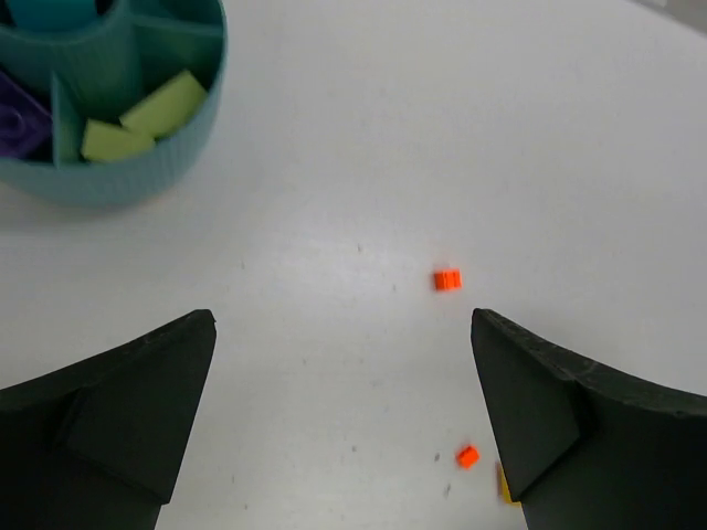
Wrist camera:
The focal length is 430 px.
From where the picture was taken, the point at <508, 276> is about 0.380m away.
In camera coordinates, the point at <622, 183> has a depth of 0.448m.
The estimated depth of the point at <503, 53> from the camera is 0.408m.
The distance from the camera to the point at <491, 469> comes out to 0.353m.
